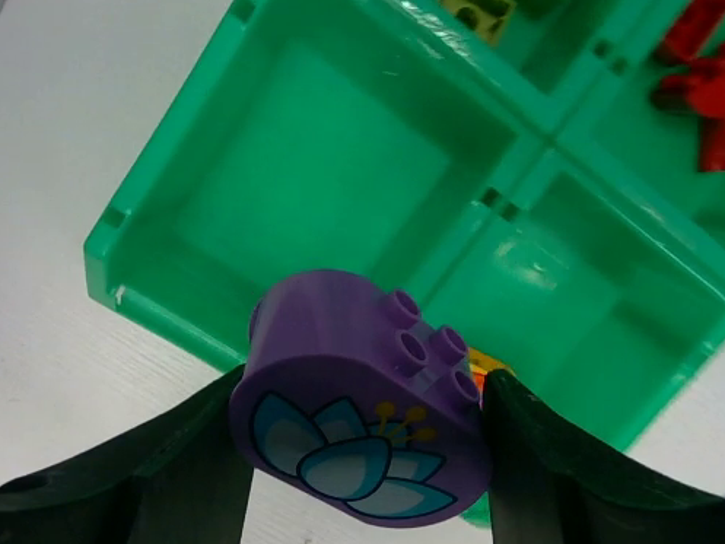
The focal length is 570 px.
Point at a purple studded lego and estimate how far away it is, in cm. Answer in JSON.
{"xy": [353, 407], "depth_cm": 11.2}
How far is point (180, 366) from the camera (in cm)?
31.2
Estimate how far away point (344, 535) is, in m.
0.351
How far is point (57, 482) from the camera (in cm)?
7.5
